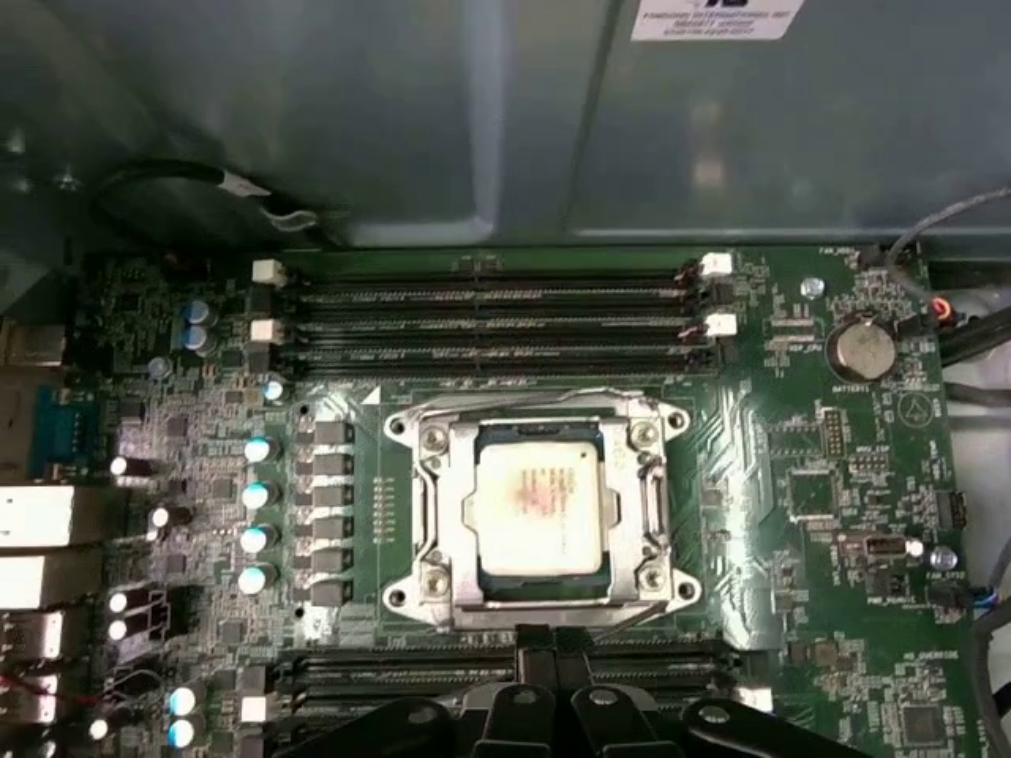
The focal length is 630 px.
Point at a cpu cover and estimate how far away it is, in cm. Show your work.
Location: (443, 521)
Opposite edges: (413, 518), (666, 503)
Size in pixels = √((666 - 413)² + (518 - 503)²) = 253 px
True size ≈ 8.2 cm
Distance = focal length · true size / size in pixels = 630 · 8.2 / 253 = 20.4 cm
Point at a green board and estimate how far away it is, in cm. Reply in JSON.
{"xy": [822, 521], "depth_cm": 20.9}
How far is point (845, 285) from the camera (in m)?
0.222
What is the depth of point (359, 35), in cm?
12.5
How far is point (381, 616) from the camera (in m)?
0.202
